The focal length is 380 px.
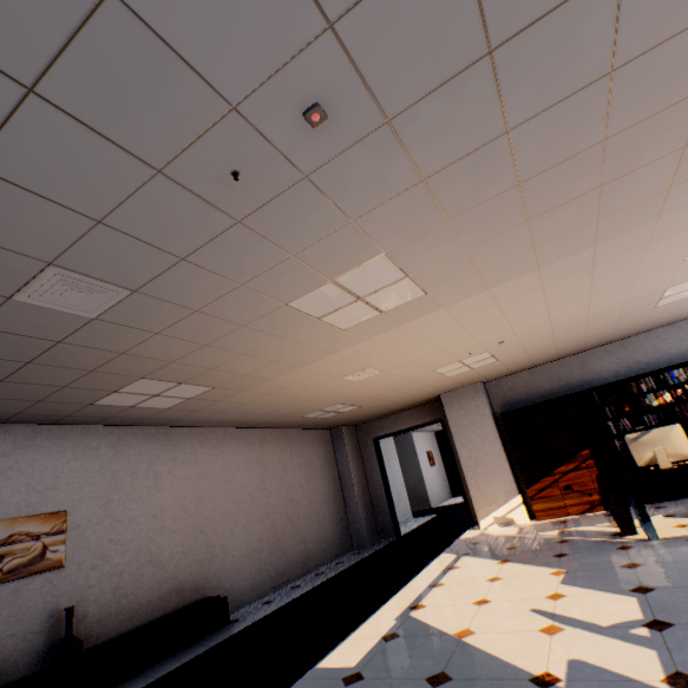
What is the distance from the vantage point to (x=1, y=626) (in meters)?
3.98

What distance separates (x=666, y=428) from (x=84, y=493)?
768 cm

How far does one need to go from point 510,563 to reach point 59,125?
6271 mm

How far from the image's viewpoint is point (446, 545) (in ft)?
23.4

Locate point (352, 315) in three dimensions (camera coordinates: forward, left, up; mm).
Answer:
(3793, -89, 284)

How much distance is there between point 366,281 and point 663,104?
2.13 meters

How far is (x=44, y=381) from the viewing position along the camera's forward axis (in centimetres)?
375

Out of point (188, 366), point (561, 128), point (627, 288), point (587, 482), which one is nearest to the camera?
point (561, 128)

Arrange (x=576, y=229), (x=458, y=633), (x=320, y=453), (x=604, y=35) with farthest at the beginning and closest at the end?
1. (x=320, y=453)
2. (x=458, y=633)
3. (x=576, y=229)
4. (x=604, y=35)

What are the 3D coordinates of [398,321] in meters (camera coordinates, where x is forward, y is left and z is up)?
(4.19, -0.61, 0.25)

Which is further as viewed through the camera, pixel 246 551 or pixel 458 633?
pixel 246 551

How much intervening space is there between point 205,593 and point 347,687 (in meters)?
3.78

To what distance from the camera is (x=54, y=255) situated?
221 cm

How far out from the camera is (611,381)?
7.55 m

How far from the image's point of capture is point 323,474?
30.9ft

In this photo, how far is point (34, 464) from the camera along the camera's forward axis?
469 cm

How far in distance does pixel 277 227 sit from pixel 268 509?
6613 millimetres

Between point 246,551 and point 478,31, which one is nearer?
point 478,31

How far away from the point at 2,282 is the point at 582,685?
14.1 feet

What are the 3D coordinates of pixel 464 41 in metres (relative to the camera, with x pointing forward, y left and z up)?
(1.54, -0.50, 1.24)

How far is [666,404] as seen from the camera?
6736mm

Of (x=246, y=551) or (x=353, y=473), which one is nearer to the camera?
(x=246, y=551)

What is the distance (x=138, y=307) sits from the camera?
288 centimetres
